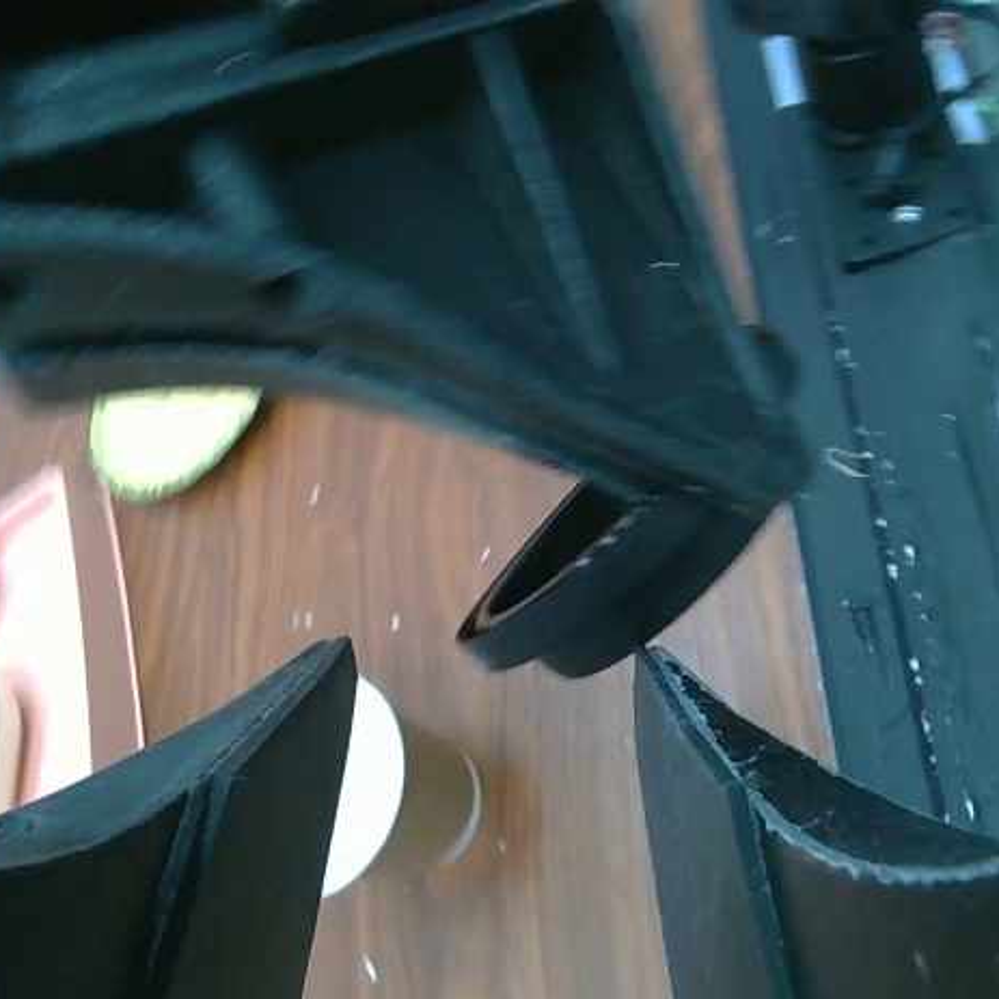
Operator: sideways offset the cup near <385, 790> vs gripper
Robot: 5.1 cm to the left, more or less.
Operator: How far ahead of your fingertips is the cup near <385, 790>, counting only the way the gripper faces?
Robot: Roughly 6.1 cm ahead of the tips.
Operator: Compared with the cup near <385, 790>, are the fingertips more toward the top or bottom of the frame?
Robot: The fingertips are closer to the top edge than the cup near <385, 790>.
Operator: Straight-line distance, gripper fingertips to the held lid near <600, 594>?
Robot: Distance is 2.5 cm.
